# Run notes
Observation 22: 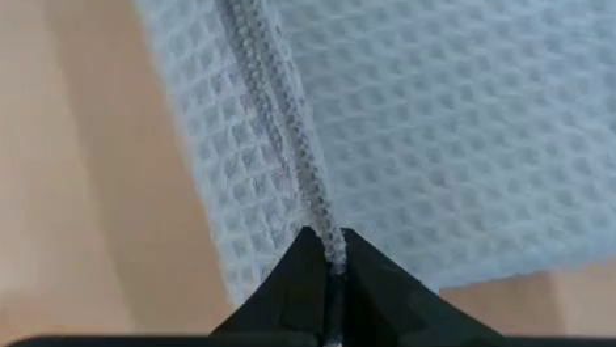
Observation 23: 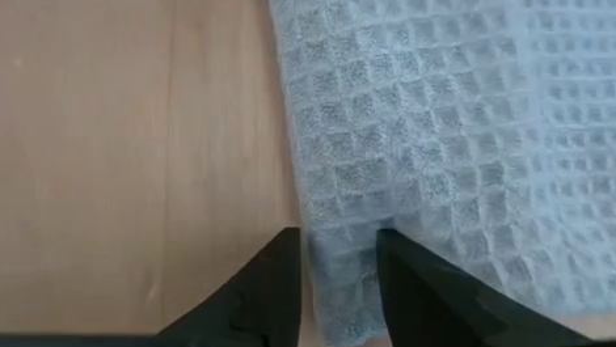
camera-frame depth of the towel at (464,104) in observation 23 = 4.8 in
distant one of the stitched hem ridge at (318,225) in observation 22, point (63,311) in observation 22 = point (63,311) in observation 22
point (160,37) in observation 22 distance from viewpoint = 5.3 in
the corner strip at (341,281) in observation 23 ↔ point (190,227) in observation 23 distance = 1.6 in
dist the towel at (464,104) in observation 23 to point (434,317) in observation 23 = 2.8 in
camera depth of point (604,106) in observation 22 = 4.9 in
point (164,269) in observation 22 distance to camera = 5.5 in
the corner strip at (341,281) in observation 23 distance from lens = 4.4 in
